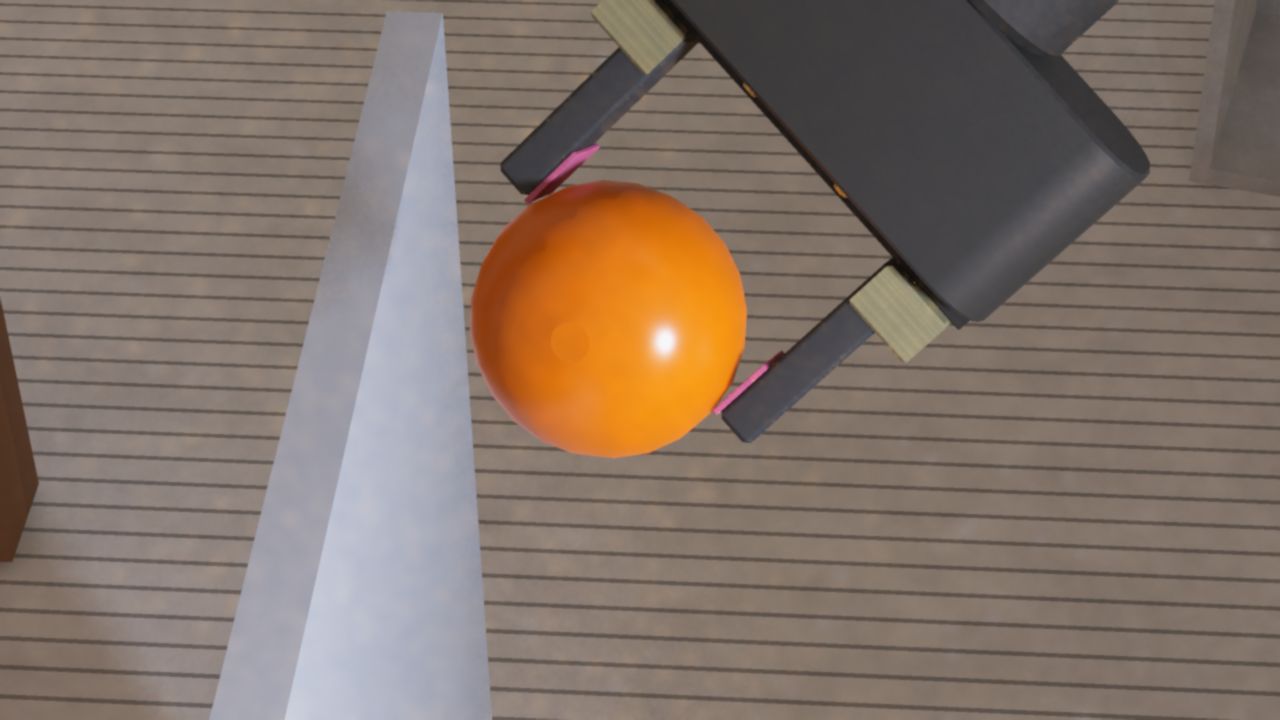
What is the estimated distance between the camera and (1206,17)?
2.436 metres

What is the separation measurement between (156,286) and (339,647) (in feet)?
4.522

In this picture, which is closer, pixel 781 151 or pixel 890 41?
pixel 890 41

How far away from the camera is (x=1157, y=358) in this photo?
209.6cm

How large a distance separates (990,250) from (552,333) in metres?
0.112

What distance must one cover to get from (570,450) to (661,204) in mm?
69

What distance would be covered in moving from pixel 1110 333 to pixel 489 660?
0.558 metres

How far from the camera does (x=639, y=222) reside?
0.720 metres

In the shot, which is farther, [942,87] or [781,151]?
[781,151]

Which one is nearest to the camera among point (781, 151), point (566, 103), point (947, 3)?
point (947, 3)

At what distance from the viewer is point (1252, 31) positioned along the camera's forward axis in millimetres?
2393

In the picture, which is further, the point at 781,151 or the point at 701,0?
the point at 781,151

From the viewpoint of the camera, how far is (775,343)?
2.115m

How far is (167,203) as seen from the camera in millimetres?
2256

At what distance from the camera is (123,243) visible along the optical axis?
2217mm

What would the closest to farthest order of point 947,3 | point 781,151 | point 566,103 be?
point 947,3
point 566,103
point 781,151

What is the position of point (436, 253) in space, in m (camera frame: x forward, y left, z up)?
(1.012, 0.073, 0.038)

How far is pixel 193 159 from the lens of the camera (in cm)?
230.0

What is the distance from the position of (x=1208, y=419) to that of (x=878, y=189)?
1.391m

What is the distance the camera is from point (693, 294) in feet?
2.354

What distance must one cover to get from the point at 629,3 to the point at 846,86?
0.063 m

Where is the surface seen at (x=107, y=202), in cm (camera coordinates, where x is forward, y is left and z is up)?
(225.8, 42.4, 12.5)

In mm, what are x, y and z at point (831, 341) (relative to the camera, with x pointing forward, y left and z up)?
(725, -49, 5)
